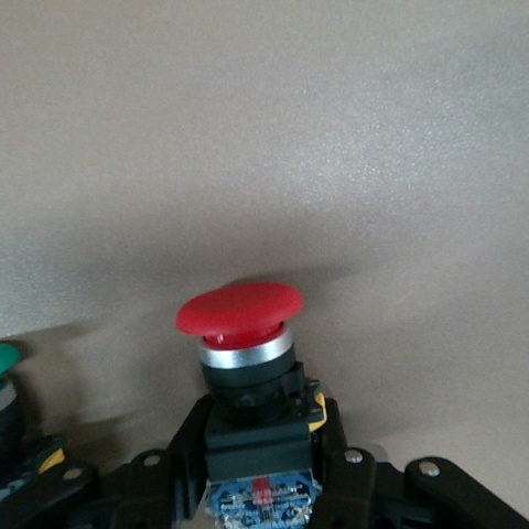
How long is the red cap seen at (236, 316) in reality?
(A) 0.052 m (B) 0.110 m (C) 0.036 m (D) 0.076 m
C

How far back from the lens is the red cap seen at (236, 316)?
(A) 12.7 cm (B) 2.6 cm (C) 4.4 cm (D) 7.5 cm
A

